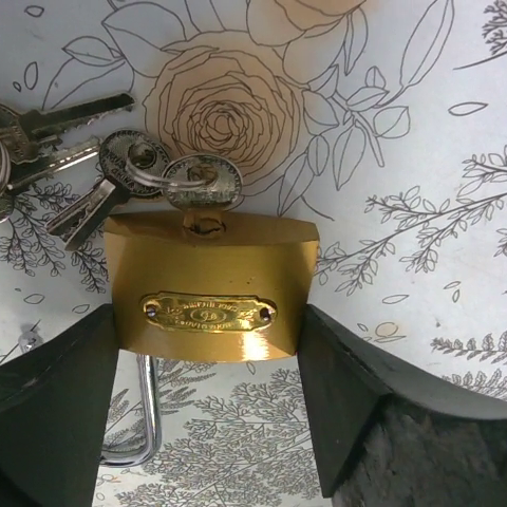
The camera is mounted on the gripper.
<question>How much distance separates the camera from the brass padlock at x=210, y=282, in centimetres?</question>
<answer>12.1 cm, roughly.</answer>
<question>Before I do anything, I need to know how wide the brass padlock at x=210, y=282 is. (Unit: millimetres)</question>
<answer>55 mm wide.</answer>
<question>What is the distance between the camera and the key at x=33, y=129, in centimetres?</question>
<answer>I'd say 11.1 cm.</answer>
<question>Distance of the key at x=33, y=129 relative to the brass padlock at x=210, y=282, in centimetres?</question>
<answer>I get 5.9 cm.</answer>
